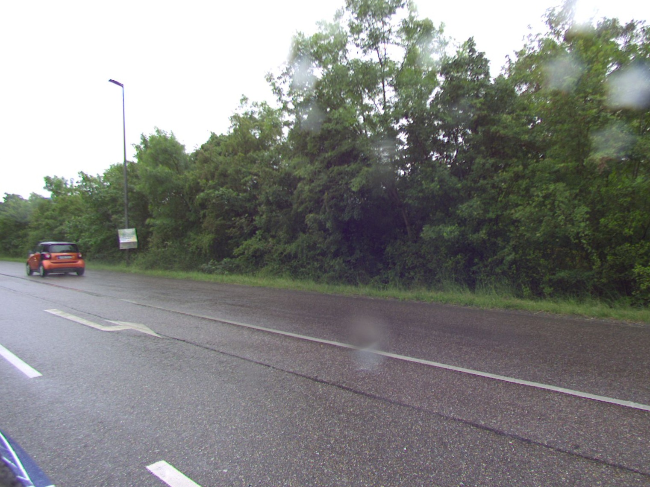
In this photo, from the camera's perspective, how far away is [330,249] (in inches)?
582

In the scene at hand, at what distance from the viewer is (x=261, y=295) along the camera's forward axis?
1206 centimetres

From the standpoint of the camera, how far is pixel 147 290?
14.2m

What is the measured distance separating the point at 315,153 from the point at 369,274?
4.40 m

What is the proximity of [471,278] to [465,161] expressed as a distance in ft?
10.3

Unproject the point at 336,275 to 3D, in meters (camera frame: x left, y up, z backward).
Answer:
(-0.39, -1.00, -13.83)

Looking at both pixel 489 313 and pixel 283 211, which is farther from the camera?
pixel 283 211

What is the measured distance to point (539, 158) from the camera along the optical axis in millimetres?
10818

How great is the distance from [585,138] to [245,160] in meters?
14.3

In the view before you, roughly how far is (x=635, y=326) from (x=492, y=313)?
256cm

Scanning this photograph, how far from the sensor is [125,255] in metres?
23.9

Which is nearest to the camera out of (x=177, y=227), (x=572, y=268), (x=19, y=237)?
(x=572, y=268)

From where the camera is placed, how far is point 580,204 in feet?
29.7

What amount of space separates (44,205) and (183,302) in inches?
1265

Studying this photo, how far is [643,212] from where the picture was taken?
7958 mm

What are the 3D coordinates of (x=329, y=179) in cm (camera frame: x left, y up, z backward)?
(-17, 211, -1433)

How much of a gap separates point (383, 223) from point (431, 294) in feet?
14.1

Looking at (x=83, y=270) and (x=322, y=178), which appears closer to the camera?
(x=322, y=178)

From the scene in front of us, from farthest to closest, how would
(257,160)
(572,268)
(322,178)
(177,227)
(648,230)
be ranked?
(177,227) → (257,160) → (322,178) → (572,268) → (648,230)

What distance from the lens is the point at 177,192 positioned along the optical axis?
22.9 meters

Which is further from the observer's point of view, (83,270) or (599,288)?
(83,270)

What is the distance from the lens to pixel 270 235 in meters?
16.9

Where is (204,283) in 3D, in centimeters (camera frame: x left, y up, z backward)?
(448, -145, -1629)
